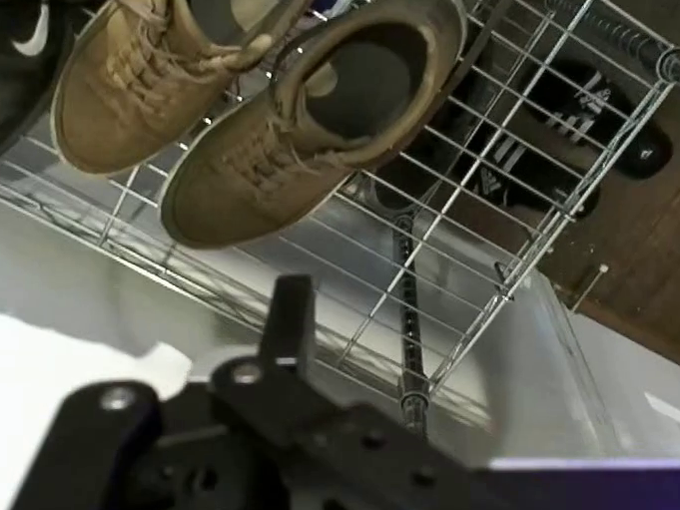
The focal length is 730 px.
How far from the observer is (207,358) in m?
0.676

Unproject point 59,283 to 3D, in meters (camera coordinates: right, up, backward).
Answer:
(-0.244, -0.025, -0.656)

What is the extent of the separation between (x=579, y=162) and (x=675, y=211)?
0.240m

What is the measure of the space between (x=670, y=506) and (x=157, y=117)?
1.596 feet

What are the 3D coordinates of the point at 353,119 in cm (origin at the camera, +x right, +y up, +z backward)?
(1.0, 9.6, -51.4)

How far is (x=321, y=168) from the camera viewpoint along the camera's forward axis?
51.2cm

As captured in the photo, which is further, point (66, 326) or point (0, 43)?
point (66, 326)

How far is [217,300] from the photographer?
722 millimetres

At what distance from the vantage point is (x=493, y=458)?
2.520 ft

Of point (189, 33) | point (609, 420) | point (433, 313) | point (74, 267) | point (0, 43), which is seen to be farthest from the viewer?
point (609, 420)

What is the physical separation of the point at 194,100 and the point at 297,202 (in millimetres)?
106

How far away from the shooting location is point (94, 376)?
1.958ft

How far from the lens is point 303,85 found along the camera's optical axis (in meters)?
0.497

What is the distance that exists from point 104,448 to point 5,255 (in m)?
0.610

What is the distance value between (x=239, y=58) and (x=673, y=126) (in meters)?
0.921

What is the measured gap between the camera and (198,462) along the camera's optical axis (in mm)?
115

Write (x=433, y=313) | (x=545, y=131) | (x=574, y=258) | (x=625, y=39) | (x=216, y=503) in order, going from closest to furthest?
(x=216, y=503)
(x=625, y=39)
(x=433, y=313)
(x=545, y=131)
(x=574, y=258)

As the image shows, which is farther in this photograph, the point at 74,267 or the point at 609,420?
the point at 609,420

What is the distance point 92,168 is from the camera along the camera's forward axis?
0.572 metres

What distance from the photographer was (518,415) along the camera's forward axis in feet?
2.846

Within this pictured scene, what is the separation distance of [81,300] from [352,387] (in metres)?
0.263

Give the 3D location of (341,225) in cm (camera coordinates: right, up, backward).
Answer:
(0.3, 4.1, -98.4)

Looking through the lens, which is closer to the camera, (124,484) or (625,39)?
(124,484)
